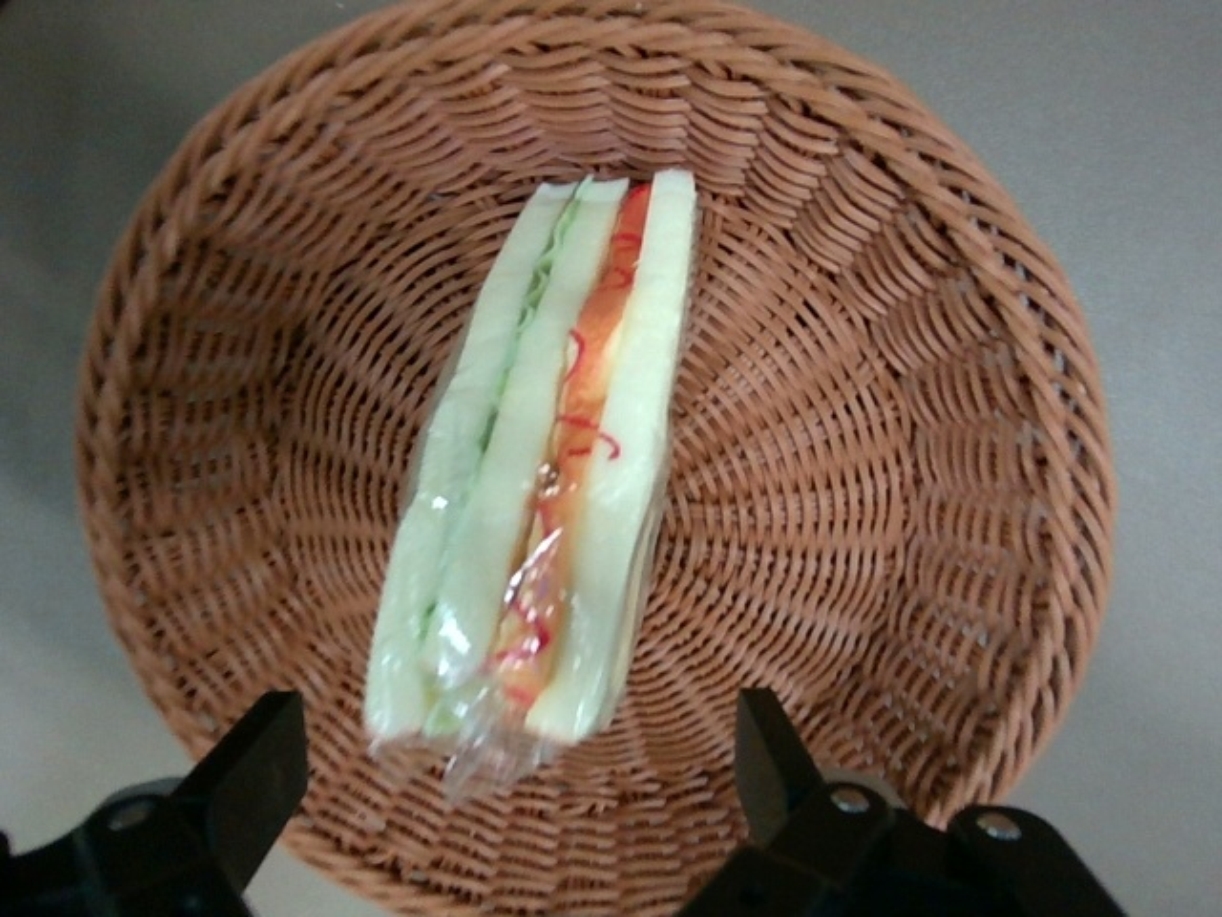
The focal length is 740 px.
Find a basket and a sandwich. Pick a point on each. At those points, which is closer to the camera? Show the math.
Basket: at (898, 480), depth ~ 23.2 cm
Sandwich: at (545, 461), depth ~ 15.3 cm
Comparison: 15.3 < 23.2
Closer to the camera: sandwich
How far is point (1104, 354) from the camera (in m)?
0.230
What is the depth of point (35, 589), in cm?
30.1
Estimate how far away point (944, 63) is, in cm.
21.2
